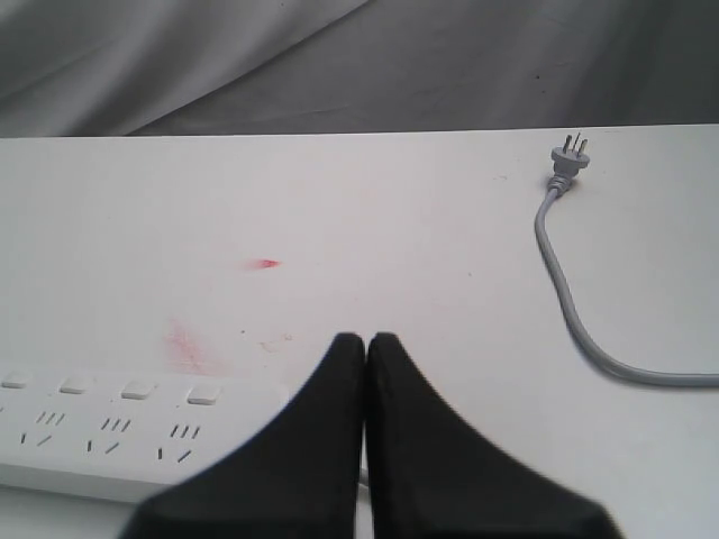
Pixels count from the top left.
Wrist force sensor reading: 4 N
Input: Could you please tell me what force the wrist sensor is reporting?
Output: The wrist sensor is reporting a force of 4 N.
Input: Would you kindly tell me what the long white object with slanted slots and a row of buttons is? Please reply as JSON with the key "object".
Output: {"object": "power strip"}
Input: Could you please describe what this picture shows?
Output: A dark gripper reaches over a white tabletop with some reddish marks, where a white power strip lies at the left and a grey cord with a plug lies at the right, in front of a grey cloth backdrop.
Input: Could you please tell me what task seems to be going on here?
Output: The robot may be about to plug a cord into an outlet, though the task hasn't clearly begun.
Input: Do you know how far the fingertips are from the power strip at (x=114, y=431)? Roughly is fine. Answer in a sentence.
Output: Measured at the fingertips, my distance to the power strip at (x=114, y=431) is 24 centimeters.
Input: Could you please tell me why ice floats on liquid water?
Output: Ice floats because it is less dense than liquid water.
